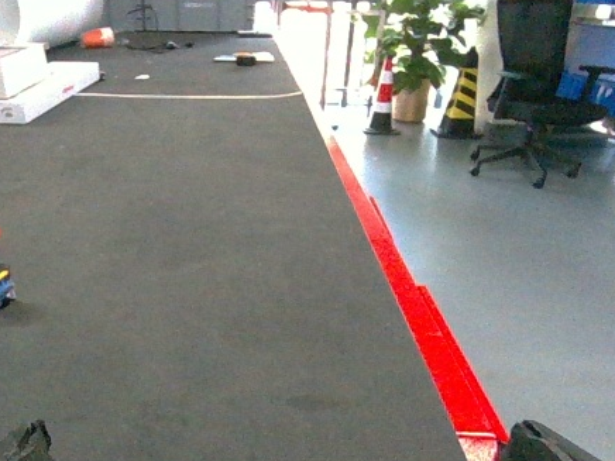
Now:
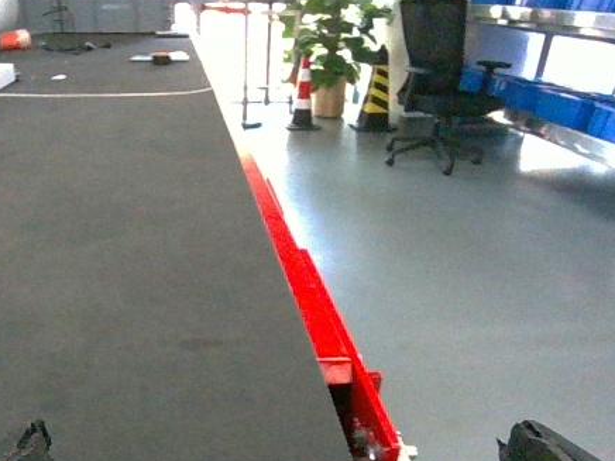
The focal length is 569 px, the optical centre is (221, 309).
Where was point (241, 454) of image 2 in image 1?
out of view
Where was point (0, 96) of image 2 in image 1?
[85, 96]
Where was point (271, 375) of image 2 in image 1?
[400, 450]
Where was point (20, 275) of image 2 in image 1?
[107, 300]
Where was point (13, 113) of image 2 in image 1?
[98, 114]
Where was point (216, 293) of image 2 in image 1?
[325, 336]
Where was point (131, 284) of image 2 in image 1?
[229, 318]
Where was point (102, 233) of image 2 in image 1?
[193, 254]
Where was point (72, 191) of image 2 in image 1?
[160, 203]
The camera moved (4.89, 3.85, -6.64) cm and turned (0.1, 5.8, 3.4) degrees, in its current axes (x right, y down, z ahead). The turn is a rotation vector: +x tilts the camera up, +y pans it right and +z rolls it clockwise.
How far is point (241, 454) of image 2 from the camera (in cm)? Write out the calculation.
In image 1: out of view, so can't triangulate
Estimated depth ≈ 40.0 cm
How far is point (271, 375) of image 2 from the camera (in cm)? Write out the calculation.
In image 1: (400, 450)
Lens distortion: small
Corrected for the turn = (400, 450) rotated by (-0.1, -5.8, -3.4) degrees = (346, 438)
Parallax in x = 346 - 271 = 75 px
Pixels from centre = 346 - 221 = 125 px
Depth = (focal length · move right - pixels from centre · move ahead) / parallax = (569 · 4.89 - 125 · (-6.64)) / 75 = (2782.41 - (-830)) / 75 = 3612.41 / 75 = 48.2 cm
